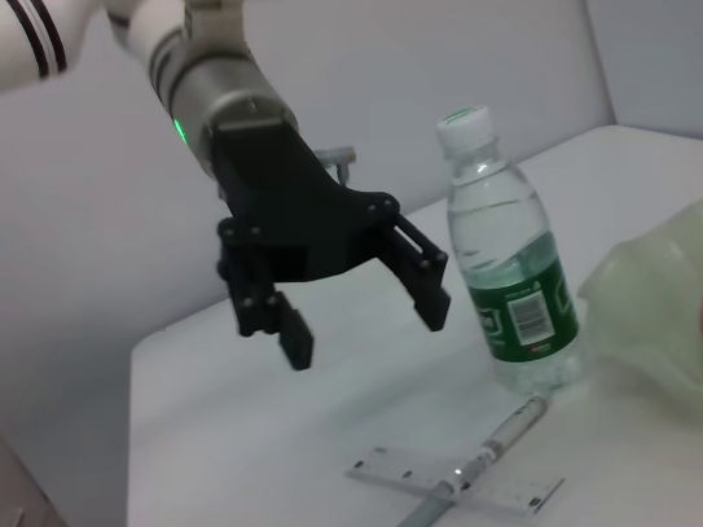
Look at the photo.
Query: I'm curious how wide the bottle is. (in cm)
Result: 5.9 cm
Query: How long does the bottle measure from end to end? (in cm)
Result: 18.1 cm
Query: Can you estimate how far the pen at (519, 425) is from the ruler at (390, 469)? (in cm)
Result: 8.2 cm
